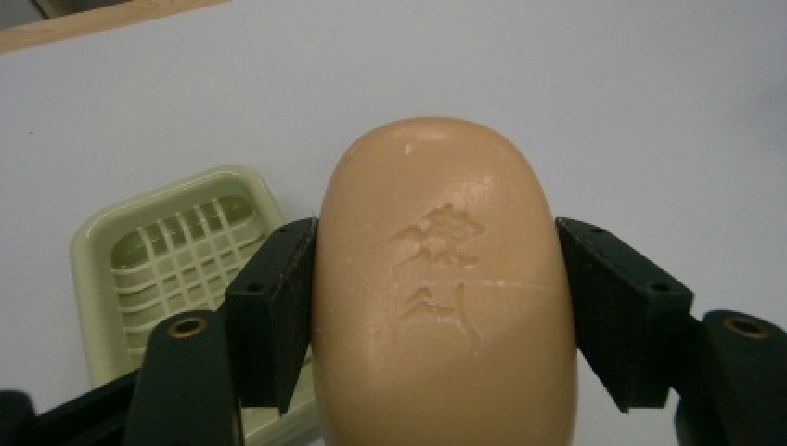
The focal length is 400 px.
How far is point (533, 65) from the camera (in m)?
0.29
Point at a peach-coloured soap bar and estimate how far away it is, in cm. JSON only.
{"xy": [444, 346], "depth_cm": 7.1}
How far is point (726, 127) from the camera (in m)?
0.27
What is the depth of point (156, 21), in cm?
30.9
